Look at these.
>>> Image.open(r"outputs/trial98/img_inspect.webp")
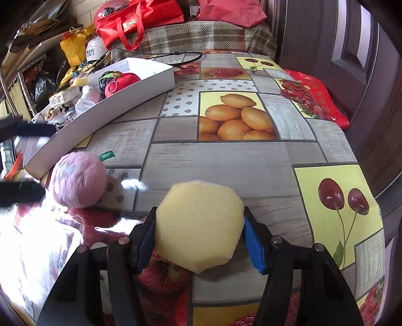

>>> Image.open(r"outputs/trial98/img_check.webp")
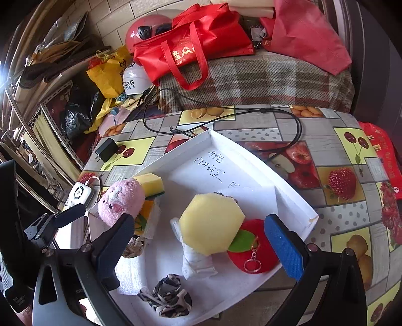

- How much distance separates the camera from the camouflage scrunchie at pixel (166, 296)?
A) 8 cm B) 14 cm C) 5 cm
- B) 14 cm
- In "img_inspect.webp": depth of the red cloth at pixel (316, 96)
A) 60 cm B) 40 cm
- B) 40 cm
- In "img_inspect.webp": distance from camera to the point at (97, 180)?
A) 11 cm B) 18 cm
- A) 11 cm
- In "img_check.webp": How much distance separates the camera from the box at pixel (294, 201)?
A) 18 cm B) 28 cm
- A) 18 cm
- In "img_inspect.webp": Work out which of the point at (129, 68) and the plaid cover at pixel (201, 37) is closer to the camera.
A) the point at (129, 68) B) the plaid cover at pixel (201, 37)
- A) the point at (129, 68)
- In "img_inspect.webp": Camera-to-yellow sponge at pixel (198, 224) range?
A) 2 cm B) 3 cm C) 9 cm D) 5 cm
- C) 9 cm
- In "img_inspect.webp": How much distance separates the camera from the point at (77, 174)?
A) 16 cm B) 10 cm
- B) 10 cm
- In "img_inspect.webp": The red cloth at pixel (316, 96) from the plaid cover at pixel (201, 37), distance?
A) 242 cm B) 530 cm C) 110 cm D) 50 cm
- D) 50 cm
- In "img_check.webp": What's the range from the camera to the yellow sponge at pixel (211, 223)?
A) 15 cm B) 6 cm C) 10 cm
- A) 15 cm
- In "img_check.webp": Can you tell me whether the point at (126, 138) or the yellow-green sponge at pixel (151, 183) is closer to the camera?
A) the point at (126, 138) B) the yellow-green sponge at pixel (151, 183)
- B) the yellow-green sponge at pixel (151, 183)
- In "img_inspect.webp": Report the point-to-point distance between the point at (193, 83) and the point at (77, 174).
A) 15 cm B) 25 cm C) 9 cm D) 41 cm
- B) 25 cm
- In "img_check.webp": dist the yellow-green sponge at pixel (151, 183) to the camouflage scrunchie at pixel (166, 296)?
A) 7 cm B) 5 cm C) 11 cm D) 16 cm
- D) 16 cm
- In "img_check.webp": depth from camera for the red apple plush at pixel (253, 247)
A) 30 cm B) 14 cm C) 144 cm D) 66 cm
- B) 14 cm
